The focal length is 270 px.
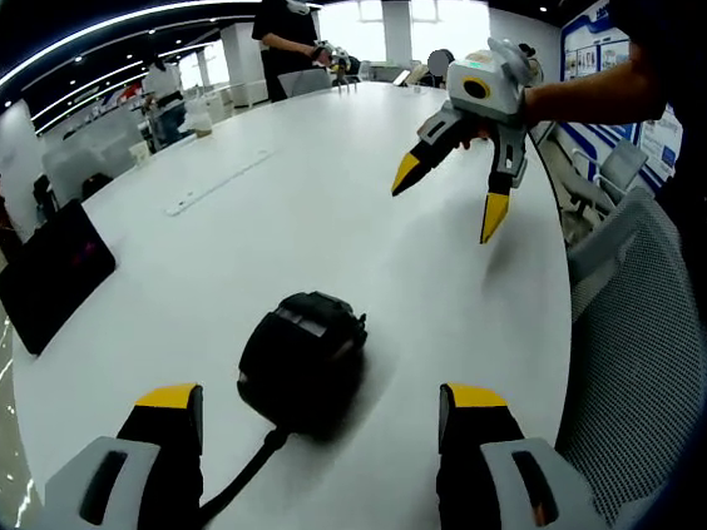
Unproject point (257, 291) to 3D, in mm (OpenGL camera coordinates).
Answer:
(-100, -28, -263)

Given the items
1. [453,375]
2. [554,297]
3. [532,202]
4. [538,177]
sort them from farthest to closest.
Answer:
[538,177] > [532,202] > [554,297] > [453,375]

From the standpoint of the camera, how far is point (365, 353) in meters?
0.213

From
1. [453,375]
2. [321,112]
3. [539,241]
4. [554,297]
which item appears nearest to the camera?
[453,375]

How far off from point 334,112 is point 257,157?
0.469m

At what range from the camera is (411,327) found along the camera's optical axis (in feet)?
0.756

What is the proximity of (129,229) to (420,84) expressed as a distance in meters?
2.263

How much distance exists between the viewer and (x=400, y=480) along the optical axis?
0.455ft

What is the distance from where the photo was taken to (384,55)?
4.619 metres

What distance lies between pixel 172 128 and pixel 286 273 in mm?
3040

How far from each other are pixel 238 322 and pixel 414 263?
0.635 ft

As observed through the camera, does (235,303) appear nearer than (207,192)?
Yes

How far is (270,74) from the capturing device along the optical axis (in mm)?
1318

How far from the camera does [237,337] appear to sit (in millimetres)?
223

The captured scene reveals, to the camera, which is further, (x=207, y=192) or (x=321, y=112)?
(x=321, y=112)

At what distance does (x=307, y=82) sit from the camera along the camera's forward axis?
4.405 feet

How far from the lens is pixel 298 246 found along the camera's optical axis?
31.3cm

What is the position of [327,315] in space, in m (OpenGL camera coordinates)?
(-0.014, -0.028, -0.143)

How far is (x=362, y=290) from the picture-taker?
0.263 meters

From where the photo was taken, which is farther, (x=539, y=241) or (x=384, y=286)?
(x=539, y=241)

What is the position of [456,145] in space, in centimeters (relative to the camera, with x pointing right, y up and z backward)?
(11.6, 12.9, -25.5)

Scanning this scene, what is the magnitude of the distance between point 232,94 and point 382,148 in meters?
6.395

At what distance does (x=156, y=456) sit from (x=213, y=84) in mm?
7240
